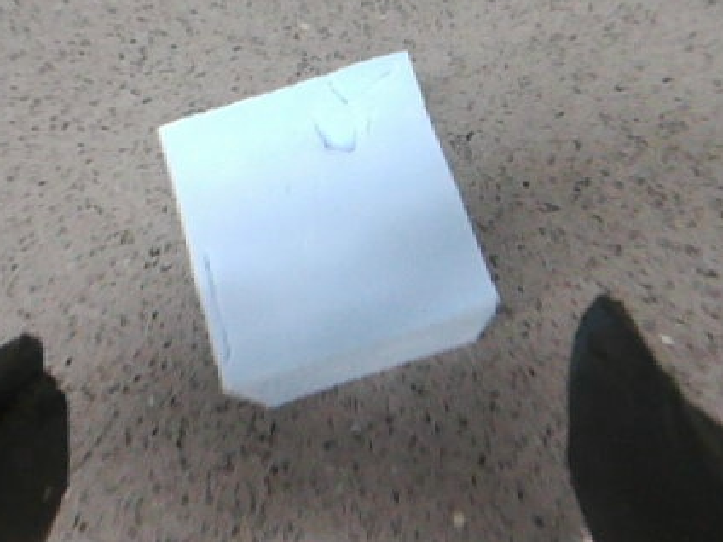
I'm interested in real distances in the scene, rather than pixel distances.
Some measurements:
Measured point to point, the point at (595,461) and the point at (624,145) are 15 cm apart.
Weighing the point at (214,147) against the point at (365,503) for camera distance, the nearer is the point at (214,147).
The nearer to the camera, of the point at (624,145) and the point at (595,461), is the point at (595,461).
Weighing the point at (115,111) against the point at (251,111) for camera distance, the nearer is the point at (251,111).
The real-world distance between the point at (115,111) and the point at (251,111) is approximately 8 cm.
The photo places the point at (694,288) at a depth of 23 cm.
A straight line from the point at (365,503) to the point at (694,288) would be 10 cm long.
